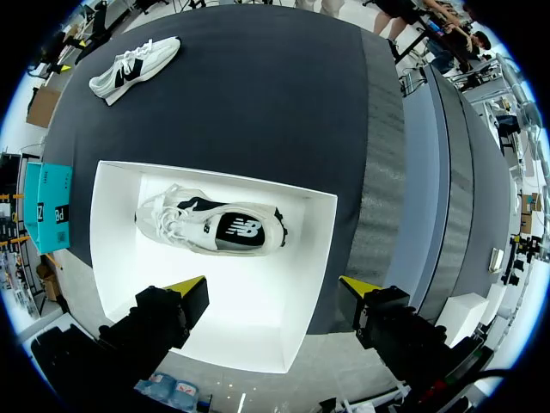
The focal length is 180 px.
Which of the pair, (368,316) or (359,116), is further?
(359,116)

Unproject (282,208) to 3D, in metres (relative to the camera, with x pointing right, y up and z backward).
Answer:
(0.017, 0.004, -0.346)

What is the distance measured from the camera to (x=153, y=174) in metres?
0.325

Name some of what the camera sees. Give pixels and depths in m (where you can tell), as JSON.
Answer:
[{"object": "shoebox", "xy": [318, 259], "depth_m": 0.236}, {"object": "boxed shoe", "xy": [210, 225], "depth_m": 0.241}, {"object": "teal box", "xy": [47, 207]}]

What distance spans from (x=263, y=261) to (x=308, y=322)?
16.1 cm

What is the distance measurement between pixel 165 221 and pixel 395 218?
0.482 meters

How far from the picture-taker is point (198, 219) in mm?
248

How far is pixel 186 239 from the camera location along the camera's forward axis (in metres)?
0.249

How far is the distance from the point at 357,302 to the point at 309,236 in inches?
8.88

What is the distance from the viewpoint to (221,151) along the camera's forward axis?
0.336 metres

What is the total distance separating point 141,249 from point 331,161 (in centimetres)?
46.4

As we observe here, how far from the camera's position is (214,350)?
0.808 feet

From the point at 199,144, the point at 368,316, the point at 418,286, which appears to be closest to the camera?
the point at 368,316

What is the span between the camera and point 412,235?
0.444 meters

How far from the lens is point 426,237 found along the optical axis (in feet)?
1.480

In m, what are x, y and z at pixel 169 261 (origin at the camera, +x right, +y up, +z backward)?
(-0.226, -0.109, -0.338)

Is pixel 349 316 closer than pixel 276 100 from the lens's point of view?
Yes

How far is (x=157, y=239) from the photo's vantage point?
0.276m
